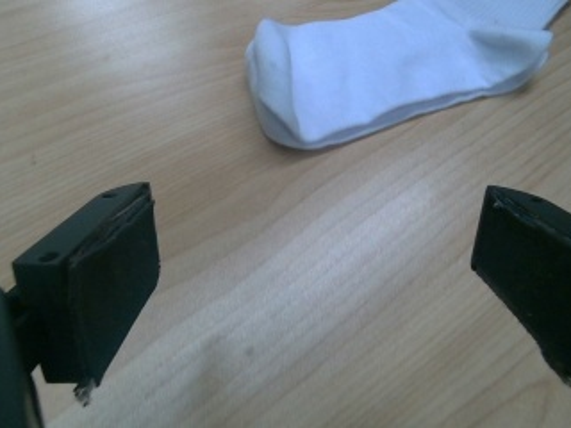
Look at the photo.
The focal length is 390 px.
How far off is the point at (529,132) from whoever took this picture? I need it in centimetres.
About 20.8 centimetres.
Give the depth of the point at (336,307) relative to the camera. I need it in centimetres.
It's about 15.7 centimetres away.
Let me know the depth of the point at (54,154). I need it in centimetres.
18.9 centimetres.
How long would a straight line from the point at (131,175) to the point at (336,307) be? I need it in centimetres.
11.4 centimetres or so.
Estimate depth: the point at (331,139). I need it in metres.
Somewhere near 0.193 metres.
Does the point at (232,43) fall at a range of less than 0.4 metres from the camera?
yes
